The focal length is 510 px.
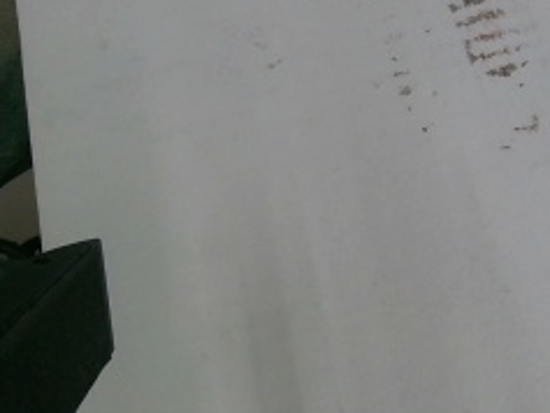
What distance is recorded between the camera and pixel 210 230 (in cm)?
23.3

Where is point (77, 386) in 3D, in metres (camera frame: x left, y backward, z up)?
(0.033, -0.084, -0.030)

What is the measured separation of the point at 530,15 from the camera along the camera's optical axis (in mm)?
273

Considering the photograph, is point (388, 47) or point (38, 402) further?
point (388, 47)

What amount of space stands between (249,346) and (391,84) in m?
0.148

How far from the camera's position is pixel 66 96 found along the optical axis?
0.254 meters

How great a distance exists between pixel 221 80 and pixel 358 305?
0.426 ft

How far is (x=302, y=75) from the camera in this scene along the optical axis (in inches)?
10.20

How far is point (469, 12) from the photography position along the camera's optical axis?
27.3 centimetres

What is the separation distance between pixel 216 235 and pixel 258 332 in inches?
1.89

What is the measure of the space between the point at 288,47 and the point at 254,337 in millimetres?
147

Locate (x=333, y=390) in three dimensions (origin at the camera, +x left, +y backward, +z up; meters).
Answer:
(-0.025, -0.212, -0.079)

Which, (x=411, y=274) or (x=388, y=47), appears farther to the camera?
(x=388, y=47)

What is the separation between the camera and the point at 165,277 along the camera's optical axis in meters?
0.226

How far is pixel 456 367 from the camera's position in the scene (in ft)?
0.706

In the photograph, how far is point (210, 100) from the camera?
25.4 centimetres

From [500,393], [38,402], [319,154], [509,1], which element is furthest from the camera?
[509,1]

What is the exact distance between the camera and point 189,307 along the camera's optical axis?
0.729ft

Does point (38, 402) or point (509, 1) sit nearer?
point (38, 402)

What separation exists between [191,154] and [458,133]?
0.434 feet

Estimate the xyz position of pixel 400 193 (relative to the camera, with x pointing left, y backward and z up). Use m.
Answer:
(-0.060, -0.240, 0.006)

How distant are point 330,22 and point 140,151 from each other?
0.120 metres

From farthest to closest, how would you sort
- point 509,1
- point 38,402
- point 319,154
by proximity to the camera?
point 509,1, point 319,154, point 38,402
